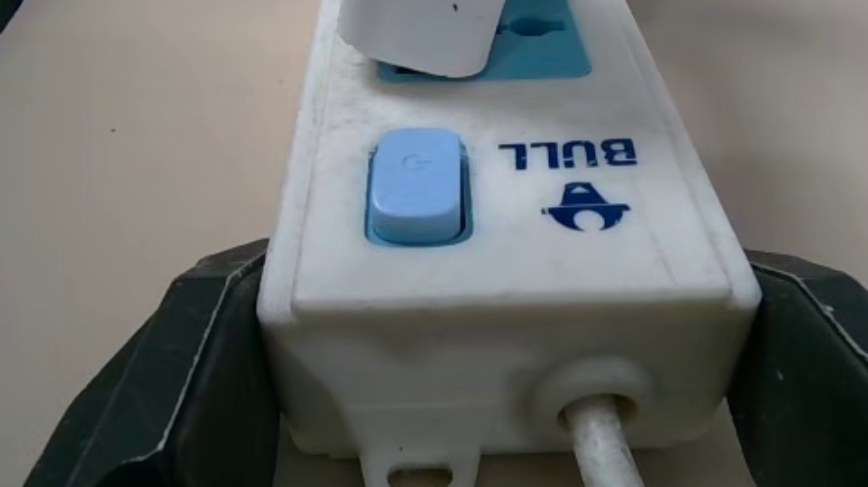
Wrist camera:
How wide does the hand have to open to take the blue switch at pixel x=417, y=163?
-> 0.4in.
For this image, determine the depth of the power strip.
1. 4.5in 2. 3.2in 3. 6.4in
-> 2
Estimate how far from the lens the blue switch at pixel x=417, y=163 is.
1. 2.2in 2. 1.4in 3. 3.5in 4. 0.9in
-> 3
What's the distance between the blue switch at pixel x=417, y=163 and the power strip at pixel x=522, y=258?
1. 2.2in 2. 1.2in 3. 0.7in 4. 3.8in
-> 3
